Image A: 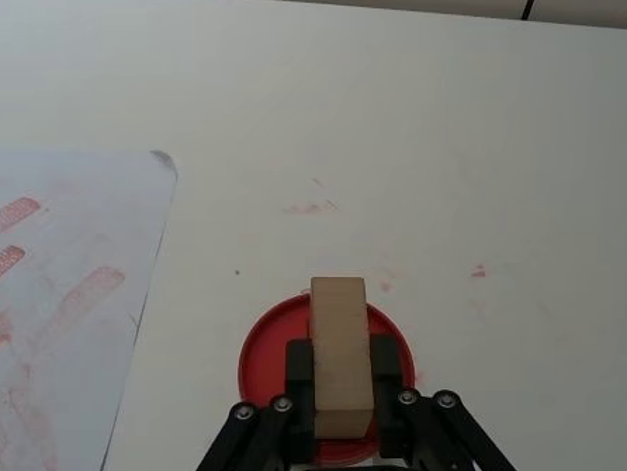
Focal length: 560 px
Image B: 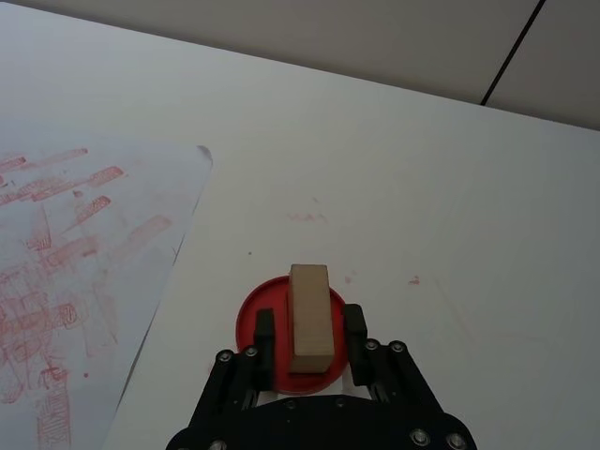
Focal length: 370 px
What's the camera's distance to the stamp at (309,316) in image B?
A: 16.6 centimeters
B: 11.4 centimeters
A: 16.6 centimeters
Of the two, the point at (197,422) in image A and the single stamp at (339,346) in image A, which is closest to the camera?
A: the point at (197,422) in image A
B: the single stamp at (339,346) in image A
B: the single stamp at (339,346) in image A
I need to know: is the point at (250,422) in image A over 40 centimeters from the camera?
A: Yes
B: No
B: No
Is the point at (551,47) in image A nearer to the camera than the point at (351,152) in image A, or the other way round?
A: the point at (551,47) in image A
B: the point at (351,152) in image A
B: the point at (351,152) in image A
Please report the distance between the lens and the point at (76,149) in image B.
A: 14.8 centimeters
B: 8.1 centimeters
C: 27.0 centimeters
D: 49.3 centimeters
C: 27.0 centimeters
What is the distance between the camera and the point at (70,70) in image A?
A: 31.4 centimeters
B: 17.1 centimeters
A: 31.4 centimeters
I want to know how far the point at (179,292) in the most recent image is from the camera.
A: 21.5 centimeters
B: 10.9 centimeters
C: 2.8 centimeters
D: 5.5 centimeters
A: 21.5 centimeters
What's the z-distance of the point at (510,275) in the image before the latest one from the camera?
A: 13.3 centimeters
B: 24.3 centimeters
B: 24.3 centimeters
